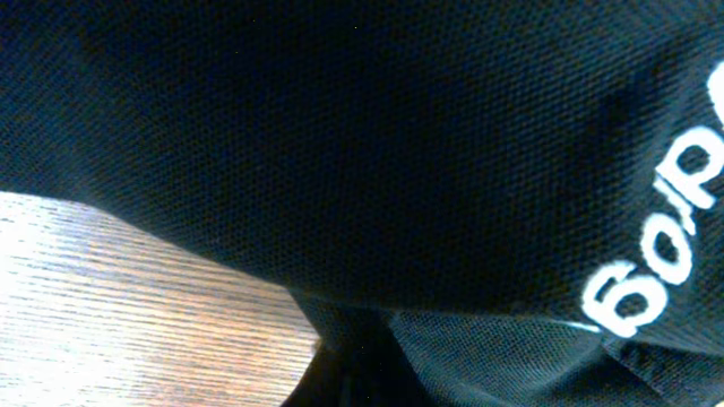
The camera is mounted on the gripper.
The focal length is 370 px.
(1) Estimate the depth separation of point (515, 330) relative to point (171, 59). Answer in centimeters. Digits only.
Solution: 3.7
